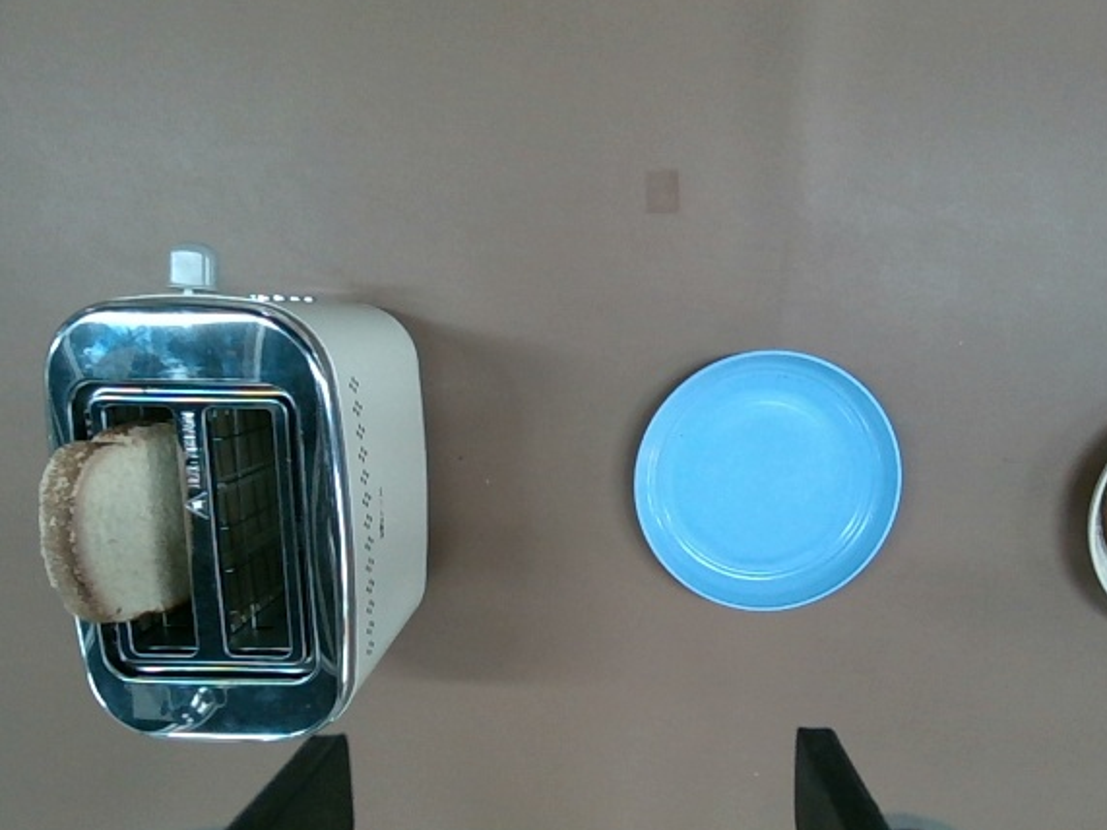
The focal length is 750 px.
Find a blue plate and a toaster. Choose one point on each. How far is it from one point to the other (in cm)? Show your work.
Blue plate: pixel (768, 456), depth ≈ 57.0 cm
Toaster: pixel (291, 392), depth ≈ 38.4 cm
Offset in the image plane ≈ 28.1 cm
Depth offset = 57.0 - 38.4 = 18.6 cm
Distance = √(offset in the image plane² + depth offset²) = √(28.1² + 18.6²) = 33.7 cm
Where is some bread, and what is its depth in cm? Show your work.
Position in the image: (113, 485)
Opposite edges: (108, 431), (118, 620)
Apparent span = √((118 - 108)² + (620 - 431)²) = 189 px
Physical span ≈ 9.7 cm
Distance from the camera = focal length · physical span / apparent span = 750 · 9.7 / 189 = 38.5 cm
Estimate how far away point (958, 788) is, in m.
0.634
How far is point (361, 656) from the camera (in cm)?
43.5
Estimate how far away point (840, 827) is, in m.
0.116
